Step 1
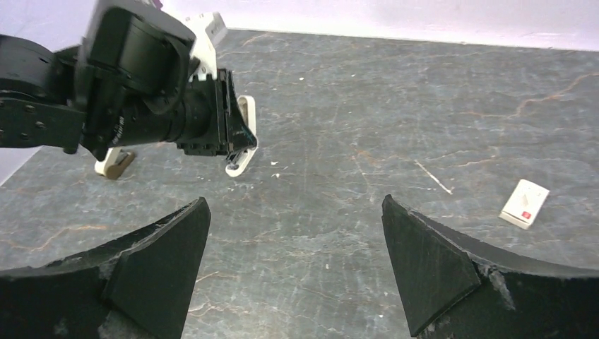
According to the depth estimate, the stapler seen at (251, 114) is 43.8 centimetres from the camera.
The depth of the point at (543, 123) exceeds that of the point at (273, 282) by 6.1 centimetres.
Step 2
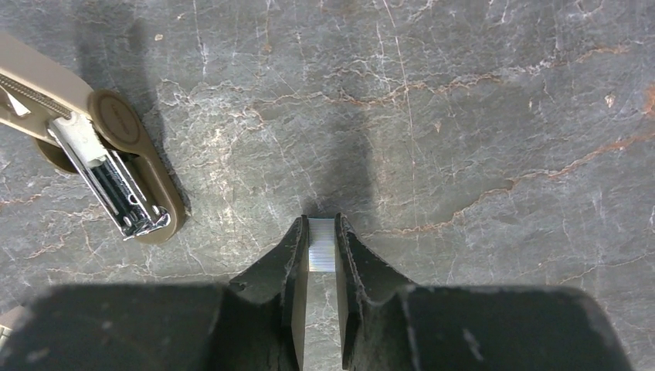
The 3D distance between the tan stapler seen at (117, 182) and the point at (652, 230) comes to 23.5 centimetres.
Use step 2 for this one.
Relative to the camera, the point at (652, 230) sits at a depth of 15.3 centimetres.
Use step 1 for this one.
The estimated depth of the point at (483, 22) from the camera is 54.9 centimetres.
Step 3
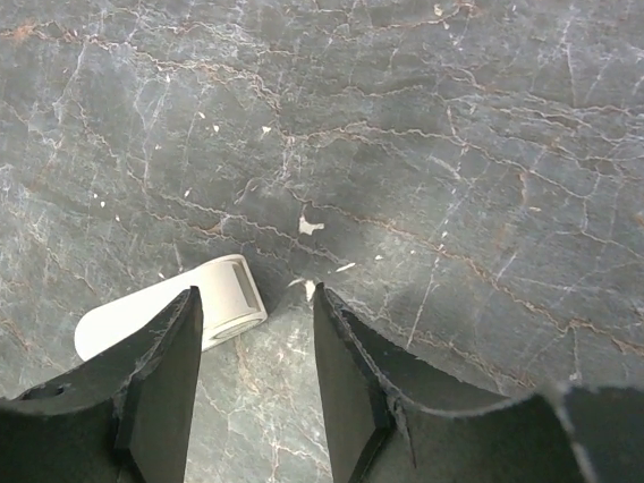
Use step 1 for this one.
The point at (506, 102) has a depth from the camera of 46.5 centimetres.
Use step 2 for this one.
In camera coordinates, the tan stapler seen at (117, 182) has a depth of 13.1 centimetres.
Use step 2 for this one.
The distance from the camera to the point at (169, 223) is 14.6 centimetres.
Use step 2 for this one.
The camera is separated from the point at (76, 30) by 13.4 centimetres.
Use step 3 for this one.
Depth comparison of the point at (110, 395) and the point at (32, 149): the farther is the point at (32, 149).
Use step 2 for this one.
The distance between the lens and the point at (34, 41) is 13.5 centimetres.
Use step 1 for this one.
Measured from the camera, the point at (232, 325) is 35.0 centimetres away.
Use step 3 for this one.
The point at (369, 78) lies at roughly 19.1 centimetres from the camera.
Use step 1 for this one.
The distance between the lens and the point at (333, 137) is 48.7 centimetres.
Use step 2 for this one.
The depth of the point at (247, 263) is 16.0 centimetres.
